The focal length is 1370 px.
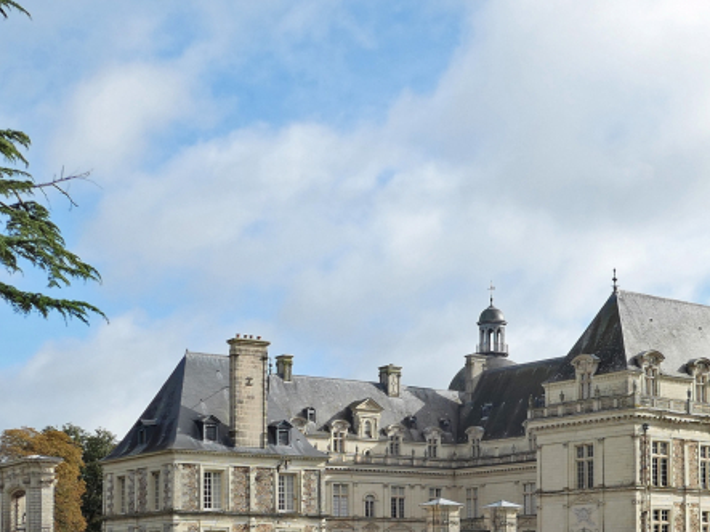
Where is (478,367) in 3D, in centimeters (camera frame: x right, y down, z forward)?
(675, 557, 7454)

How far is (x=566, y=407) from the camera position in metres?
54.7

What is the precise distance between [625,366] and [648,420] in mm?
2261

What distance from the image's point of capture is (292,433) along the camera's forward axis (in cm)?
5080

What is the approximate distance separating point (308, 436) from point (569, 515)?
1471cm

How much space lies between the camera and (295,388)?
216ft

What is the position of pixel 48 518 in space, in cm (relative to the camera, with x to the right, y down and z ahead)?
(-1095, 905, 4955)

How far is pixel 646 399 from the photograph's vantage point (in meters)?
52.2

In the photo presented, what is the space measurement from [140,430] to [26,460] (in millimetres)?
4155

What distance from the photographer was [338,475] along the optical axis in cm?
6493

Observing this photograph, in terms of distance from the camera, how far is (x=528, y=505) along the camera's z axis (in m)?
63.9

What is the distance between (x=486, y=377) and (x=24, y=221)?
192 ft

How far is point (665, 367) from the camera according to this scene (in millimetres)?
53868

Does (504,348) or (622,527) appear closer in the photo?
(622,527)

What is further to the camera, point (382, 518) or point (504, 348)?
point (504, 348)

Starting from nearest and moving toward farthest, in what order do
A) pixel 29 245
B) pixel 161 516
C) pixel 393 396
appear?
1. pixel 29 245
2. pixel 161 516
3. pixel 393 396

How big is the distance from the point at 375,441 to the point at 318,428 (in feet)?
10.9

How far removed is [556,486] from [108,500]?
17.7 meters

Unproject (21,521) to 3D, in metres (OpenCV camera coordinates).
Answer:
(-12.80, 9.84, 53.27)

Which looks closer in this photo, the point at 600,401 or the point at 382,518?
the point at 600,401

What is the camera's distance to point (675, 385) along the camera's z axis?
2112 inches

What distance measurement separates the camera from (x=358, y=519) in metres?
65.3

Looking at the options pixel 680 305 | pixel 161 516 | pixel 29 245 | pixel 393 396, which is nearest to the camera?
pixel 29 245
